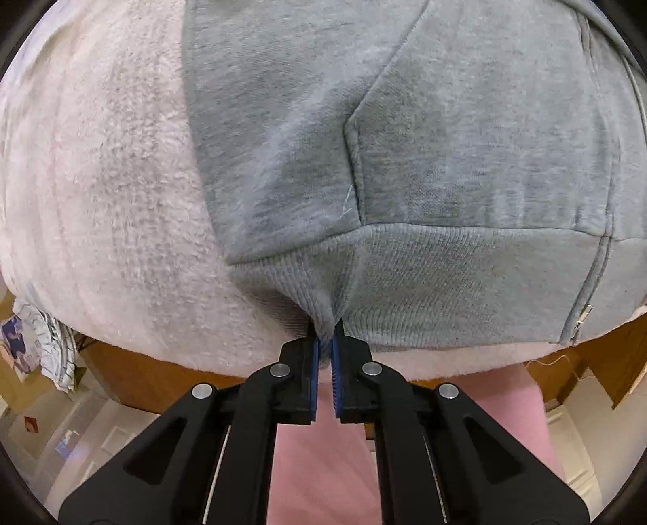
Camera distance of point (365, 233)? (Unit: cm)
approximately 11.4 centimetres
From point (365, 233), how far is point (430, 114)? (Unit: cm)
approximately 7.1 centimetres
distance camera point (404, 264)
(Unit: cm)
approximately 11.8 centimetres
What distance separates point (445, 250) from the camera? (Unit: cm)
approximately 11.6 centimetres
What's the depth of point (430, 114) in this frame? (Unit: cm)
approximately 9.9 centimetres
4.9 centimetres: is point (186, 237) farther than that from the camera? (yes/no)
yes
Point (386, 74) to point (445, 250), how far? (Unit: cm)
approximately 9.3 centimetres
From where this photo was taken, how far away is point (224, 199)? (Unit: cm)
approximately 11.3 centimetres
